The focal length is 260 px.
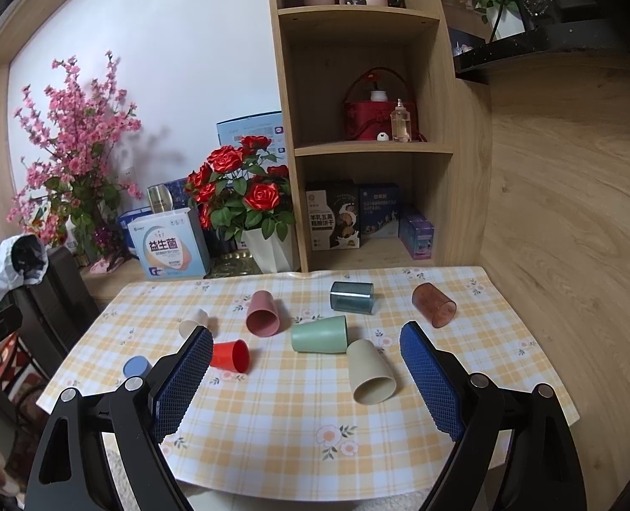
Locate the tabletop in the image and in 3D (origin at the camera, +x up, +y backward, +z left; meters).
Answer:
(498, 348), at (-0.189, -0.421, -0.384)

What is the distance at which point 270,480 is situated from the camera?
0.26 metres

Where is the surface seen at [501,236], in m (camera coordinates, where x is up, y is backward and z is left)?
(0.052, -0.570, -0.498)

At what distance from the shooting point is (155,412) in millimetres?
60

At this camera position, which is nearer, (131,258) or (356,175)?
(356,175)

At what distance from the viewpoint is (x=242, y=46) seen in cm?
71.6

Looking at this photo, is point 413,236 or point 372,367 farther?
point 413,236

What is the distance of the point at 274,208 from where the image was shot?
626 millimetres

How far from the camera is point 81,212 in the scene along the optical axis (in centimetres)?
83.2

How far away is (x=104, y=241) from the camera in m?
0.95

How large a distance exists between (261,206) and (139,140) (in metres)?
0.82

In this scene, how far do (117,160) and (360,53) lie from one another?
3.738 ft

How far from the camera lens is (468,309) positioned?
1.779ft

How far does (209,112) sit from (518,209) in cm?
105.5

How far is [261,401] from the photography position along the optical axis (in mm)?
389

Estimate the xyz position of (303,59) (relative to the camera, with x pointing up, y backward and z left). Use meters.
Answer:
(0.692, -0.735, 0.030)

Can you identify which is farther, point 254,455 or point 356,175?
point 356,175

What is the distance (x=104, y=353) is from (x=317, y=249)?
75.6 centimetres
